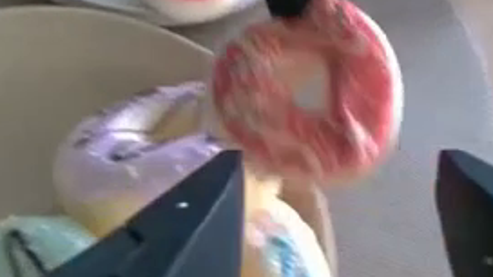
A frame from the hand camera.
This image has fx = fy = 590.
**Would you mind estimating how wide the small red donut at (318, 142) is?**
About 44 mm.

